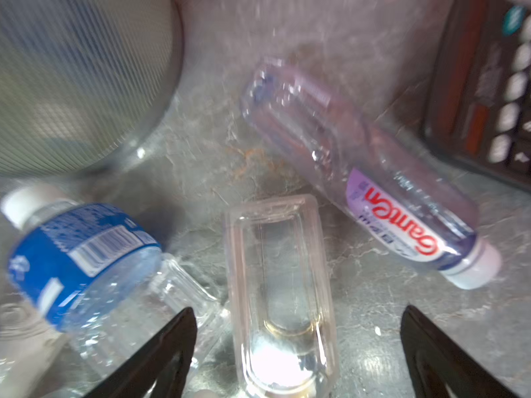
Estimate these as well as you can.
<question>Cutting away the image from the top down, is the calculator gone before the white cap at pixel (477, 268)?
A: no
B: yes</question>
<answer>B</answer>
<question>If the calculator were slid straight up to the top edge of the photo, would it still be in the left half?
A: no
B: yes</question>
<answer>A</answer>
<question>If rows were numbered upward starting from the bottom edge, which of the calculator or the white cap at pixel (477, 268) would be in a lower-numbered row?
A: the white cap
B: the calculator</question>
<answer>A</answer>
<question>Is there more horizontal room between the calculator and the right edge of the photo than between it and the left edge?
A: yes
B: no</question>
<answer>B</answer>
<question>Suppose the robot wants the white cap at pixel (477, 268) to leave its view as fast as possible. Should it rotate the camera left or right?
A: right
B: left</question>
<answer>B</answer>
